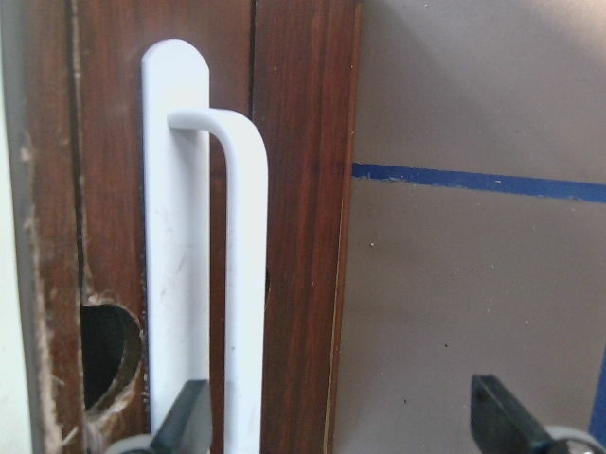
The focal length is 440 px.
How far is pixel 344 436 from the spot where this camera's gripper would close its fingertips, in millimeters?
192

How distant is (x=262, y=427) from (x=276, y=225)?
0.358 feet

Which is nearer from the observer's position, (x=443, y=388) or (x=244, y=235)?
(x=244, y=235)

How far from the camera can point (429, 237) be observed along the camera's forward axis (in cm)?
27.4

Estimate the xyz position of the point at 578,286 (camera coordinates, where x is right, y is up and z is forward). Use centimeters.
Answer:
(14.8, -3.1, 23.7)

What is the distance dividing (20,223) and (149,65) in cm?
6.0

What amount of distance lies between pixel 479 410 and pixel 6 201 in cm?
15.0

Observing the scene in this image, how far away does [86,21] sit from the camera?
0.394 feet

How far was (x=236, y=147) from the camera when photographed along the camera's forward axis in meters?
0.133

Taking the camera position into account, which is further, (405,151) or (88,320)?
(405,151)

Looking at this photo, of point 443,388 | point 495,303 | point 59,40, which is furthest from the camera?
point 443,388

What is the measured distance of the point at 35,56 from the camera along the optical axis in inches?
4.33

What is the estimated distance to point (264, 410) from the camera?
23.5 cm

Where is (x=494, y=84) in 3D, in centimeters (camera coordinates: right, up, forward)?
(10.6, 8.1, 24.5)

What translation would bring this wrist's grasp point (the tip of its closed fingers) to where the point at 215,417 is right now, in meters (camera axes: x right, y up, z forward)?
(-0.051, -0.025, 0.032)

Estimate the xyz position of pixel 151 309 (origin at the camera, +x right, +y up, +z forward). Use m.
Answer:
(-0.052, -0.028, 0.151)

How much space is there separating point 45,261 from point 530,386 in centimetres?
25.8

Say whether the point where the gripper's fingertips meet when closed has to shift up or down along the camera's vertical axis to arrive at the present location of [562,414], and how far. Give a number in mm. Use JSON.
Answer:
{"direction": "down", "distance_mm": 48}

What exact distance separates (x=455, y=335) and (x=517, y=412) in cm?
16.0

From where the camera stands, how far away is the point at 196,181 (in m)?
0.159

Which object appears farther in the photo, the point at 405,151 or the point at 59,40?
the point at 405,151

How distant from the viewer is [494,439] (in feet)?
0.419

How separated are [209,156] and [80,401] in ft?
0.306

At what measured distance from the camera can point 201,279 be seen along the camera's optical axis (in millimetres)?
169

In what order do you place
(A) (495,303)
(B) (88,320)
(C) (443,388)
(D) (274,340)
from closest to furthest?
1. (B) (88,320)
2. (D) (274,340)
3. (A) (495,303)
4. (C) (443,388)

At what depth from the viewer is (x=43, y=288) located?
11.9 centimetres

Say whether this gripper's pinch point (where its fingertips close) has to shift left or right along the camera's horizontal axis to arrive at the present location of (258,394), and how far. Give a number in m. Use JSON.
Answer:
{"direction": "left", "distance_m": 0.029}
